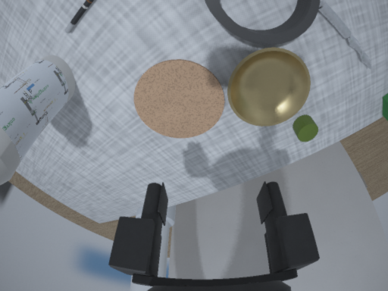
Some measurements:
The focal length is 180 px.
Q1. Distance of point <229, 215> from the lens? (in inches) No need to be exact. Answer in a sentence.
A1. Its depth is about 26 inches.

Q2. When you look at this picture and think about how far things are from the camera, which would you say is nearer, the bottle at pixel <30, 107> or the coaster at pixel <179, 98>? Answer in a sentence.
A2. It's the bottle.

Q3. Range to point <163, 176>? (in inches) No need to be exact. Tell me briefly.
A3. Looks like 11 inches.

